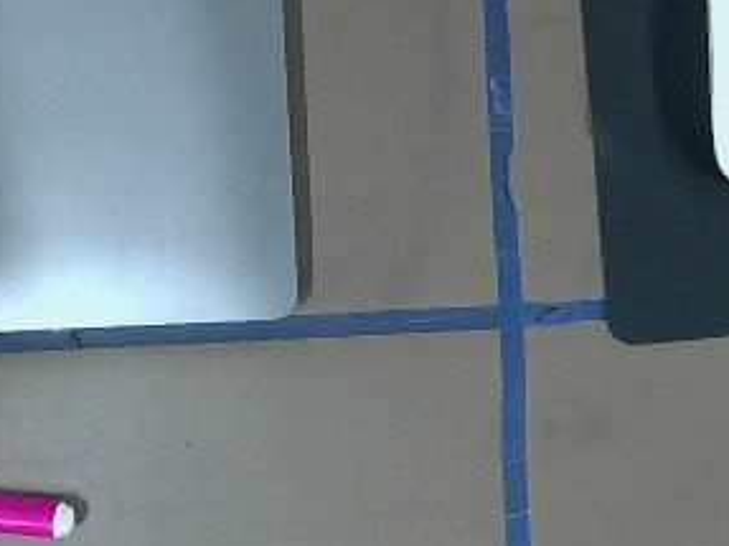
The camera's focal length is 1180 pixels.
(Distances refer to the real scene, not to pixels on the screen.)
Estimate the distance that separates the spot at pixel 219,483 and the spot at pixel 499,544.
12.2 cm.
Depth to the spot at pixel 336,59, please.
48.9 cm.
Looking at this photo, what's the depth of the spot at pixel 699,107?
48.6 cm.
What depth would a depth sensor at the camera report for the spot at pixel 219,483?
50.0 cm.
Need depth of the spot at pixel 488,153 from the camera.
49.0 cm.
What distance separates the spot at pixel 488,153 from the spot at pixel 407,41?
5.7 cm.
